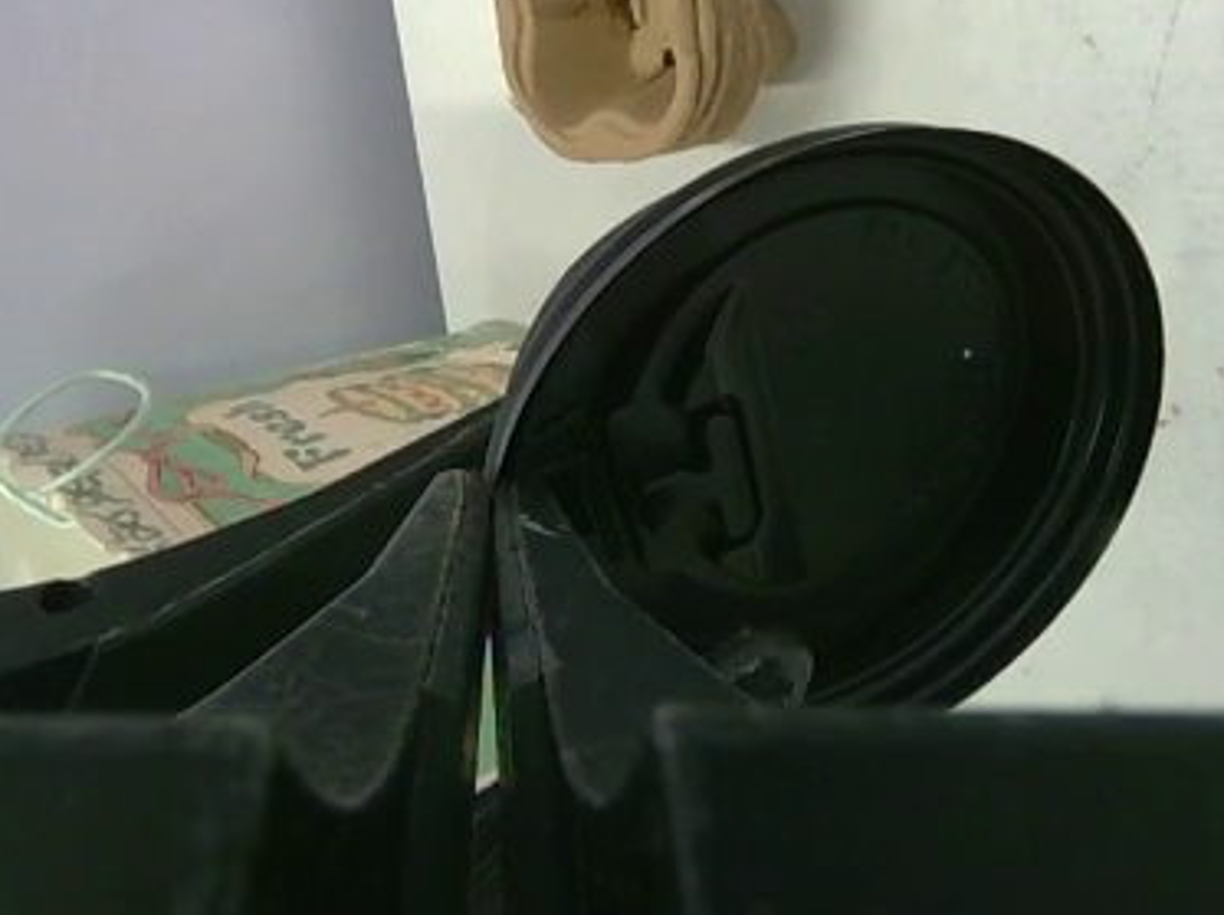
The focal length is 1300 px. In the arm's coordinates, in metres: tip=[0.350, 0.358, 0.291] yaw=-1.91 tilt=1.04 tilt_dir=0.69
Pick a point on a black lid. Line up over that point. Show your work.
Black lid: at (835, 405)
Going straight down, the gripper lands at: (684, 431)
Gap right in the picture ≈ 0.006 m
Gap up in the picture ≈ 0.000 m
Picture right, in the arm's axes = (cos(yaw), sin(yaw)) = (cos(-1.91), sin(-1.91)) = (-0.333, -0.943)
Picture up, in the arm's axes = (-sin(yaw), cos(yaw)) = (0.943, -0.333)
Move = gap right · picture right + gap up · picture up = 0.006 · (-0.333, -0.943) + 0.000 · (0.943, -0.333) = (-0.002, -0.006) m
Goal = tip + move = (0.350, 0.358) + (-0.002, -0.006) = (0.348, 0.352) m
Length of the move = √((-0.002)² + (-0.006)²) = 0.006 m
Lined up already (within 0.02 m)? 0.006 < 0.02, so yes
